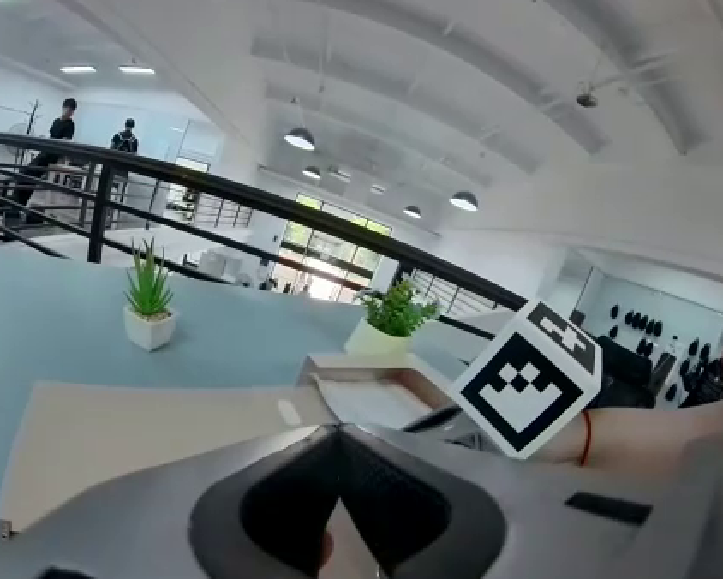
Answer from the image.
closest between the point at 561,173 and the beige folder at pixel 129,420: the beige folder at pixel 129,420
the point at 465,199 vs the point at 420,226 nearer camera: the point at 465,199
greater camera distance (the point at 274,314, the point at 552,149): the point at 552,149
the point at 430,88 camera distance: 347 cm
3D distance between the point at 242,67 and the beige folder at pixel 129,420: 550 cm
